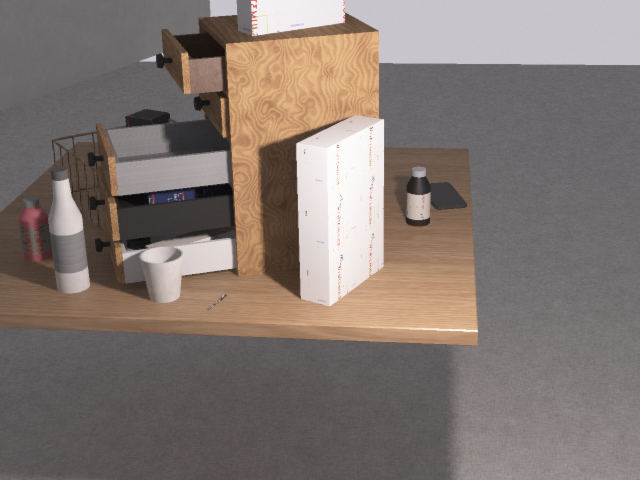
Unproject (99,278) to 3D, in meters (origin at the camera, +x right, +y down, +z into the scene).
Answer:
(-0.418, 0.073, 1.958)

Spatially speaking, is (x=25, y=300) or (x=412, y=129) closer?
(x=25, y=300)

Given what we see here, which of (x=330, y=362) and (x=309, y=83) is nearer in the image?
(x=309, y=83)

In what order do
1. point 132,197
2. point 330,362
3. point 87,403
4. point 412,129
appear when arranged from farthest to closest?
point 412,129 → point 330,362 → point 87,403 → point 132,197

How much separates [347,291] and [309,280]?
83 mm

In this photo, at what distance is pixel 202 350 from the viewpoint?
3.044 m

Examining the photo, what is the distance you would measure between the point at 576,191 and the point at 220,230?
8.264ft

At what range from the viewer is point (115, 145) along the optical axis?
2.025m

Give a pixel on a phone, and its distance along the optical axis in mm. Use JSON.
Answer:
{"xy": [445, 197], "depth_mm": 2300}

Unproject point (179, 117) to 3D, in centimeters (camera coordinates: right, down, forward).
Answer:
(-72.7, -63.4, 534.2)

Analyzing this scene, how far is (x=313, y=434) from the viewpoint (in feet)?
8.616

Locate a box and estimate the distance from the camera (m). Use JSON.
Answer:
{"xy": [340, 208], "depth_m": 1.792}

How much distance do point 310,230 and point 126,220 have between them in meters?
0.341

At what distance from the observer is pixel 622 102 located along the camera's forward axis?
544.2cm

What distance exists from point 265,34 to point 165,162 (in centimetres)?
29.1

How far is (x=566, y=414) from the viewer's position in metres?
2.689

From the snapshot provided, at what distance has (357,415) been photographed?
270.4cm

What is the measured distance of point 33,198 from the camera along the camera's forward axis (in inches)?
79.60

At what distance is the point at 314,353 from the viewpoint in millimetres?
3014
